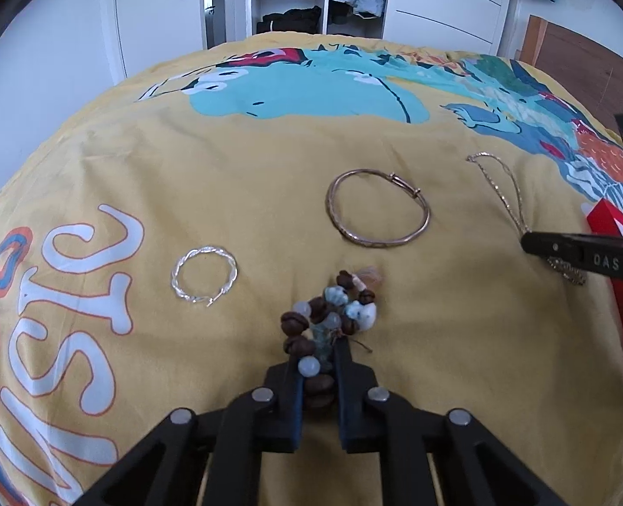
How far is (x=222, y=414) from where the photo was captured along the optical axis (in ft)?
0.230

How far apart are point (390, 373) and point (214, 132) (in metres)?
0.241

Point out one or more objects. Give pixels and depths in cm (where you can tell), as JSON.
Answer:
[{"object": "yellow bed cover", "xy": [238, 190], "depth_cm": 17.3}, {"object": "brown-and-blue beaded bracelet", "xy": [331, 314]}]

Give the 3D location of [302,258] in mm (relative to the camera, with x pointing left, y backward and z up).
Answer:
(5, -142, -3)

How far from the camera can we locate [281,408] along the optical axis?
0.072 m

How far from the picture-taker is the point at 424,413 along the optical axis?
6.8 centimetres

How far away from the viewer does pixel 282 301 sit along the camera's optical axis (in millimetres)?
125

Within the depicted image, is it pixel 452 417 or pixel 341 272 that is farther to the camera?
pixel 341 272

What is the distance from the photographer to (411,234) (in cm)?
15.6

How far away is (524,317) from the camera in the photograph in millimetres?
120

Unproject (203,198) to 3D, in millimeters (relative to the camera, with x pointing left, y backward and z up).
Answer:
(73, -167, 37)

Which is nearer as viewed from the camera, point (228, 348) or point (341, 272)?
point (228, 348)

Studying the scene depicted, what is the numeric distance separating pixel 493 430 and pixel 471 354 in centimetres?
4.2

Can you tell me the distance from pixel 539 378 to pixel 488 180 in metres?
0.178

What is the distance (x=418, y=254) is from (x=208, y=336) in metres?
0.121

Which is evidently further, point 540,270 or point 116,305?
point 540,270

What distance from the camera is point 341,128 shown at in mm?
225

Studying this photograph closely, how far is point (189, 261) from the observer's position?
0.449 ft
